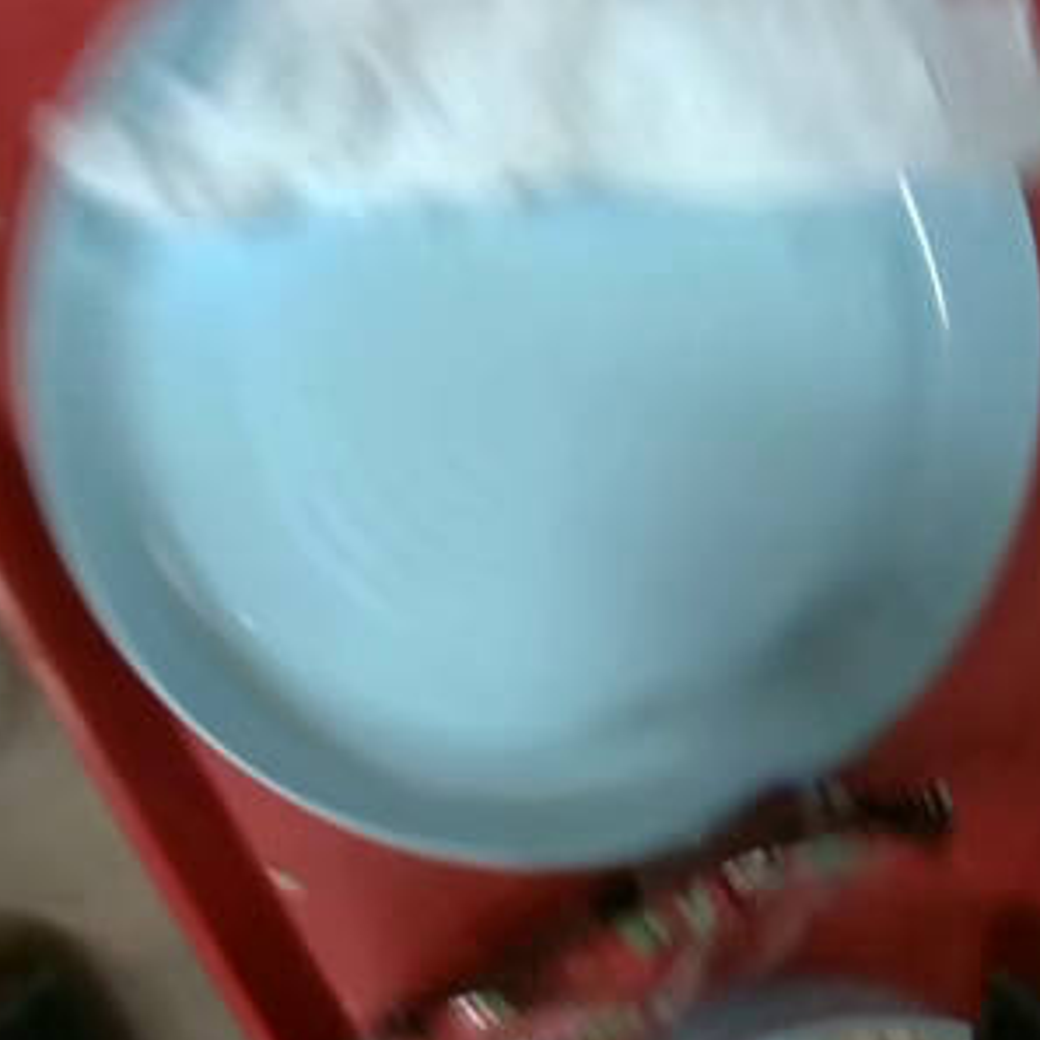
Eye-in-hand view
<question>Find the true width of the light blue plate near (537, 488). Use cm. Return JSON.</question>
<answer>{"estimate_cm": 12.9}</answer>
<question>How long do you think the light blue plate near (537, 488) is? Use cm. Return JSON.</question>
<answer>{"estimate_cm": 18.1}</answer>
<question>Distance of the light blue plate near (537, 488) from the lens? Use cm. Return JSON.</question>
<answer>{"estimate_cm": 22.8}</answer>
